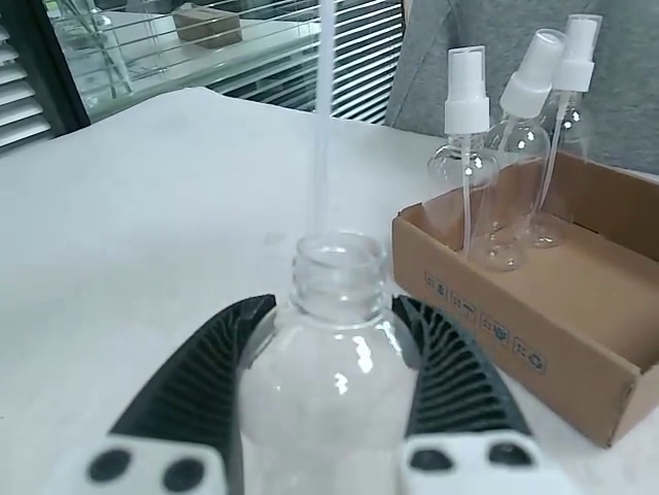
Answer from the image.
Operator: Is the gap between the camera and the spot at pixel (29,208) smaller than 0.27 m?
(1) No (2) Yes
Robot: 1
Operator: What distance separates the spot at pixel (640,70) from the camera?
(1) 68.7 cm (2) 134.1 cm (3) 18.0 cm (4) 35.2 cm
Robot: 4
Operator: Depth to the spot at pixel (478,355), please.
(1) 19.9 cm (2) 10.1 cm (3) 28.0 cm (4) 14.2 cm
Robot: 2
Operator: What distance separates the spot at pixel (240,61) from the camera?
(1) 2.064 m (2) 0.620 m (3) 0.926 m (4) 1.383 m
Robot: 3
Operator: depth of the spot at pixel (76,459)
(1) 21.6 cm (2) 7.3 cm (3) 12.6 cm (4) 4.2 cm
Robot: 2
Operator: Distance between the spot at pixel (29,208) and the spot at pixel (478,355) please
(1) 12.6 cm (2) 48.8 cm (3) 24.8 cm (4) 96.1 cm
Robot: 2
